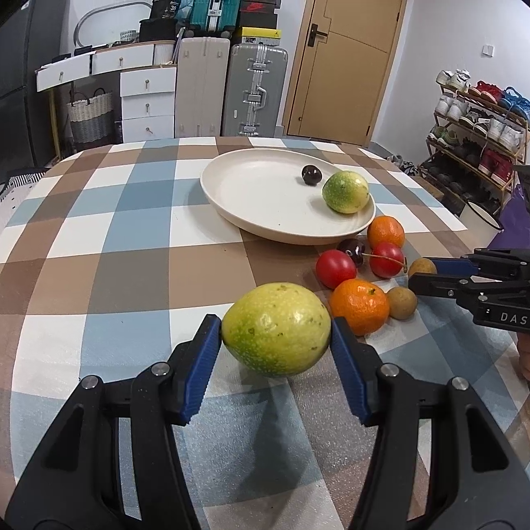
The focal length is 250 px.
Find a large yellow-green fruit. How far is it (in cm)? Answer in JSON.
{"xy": [276, 330], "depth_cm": 10.3}
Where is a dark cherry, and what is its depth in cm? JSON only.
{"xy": [312, 175], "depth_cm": 35.3}
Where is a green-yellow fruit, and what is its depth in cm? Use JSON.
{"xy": [346, 192], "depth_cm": 28.9}
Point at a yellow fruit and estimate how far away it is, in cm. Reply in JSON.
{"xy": [403, 302], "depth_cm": 19.8}
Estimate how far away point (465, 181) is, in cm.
136.1
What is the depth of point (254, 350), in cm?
10.3
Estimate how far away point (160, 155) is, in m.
0.383
